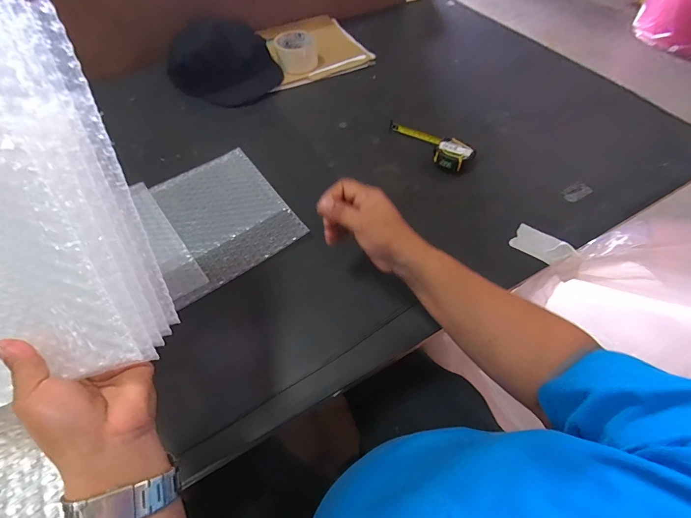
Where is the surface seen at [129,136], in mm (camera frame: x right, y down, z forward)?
(-397, -224, 632)

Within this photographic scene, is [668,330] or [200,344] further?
[668,330]

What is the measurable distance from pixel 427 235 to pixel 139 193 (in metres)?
0.455

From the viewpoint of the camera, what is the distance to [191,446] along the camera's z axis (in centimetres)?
35.8

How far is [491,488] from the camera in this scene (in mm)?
223

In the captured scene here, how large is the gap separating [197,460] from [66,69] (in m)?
0.357

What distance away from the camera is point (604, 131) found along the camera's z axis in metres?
0.640

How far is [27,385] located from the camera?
0.226 meters

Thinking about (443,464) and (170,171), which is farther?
(170,171)

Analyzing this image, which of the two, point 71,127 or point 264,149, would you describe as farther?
point 264,149

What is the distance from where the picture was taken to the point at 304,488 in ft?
1.859

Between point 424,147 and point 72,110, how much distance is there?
1.599 feet

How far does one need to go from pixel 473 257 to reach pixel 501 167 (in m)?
0.475

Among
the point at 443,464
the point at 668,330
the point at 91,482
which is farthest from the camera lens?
the point at 668,330

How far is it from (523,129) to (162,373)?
81.6 centimetres

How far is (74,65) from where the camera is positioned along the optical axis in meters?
0.237

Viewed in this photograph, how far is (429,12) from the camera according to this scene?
0.882 meters

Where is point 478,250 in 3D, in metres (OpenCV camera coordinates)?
(0.199, -0.012, 0.515)

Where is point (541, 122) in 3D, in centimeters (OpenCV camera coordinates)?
(42.4, -29.4, 74.4)

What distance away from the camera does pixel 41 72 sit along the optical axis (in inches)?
8.66

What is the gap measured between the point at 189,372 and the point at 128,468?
0.181m

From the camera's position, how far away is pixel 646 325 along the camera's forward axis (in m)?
0.675

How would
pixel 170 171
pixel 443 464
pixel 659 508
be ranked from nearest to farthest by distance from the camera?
pixel 659 508, pixel 443 464, pixel 170 171
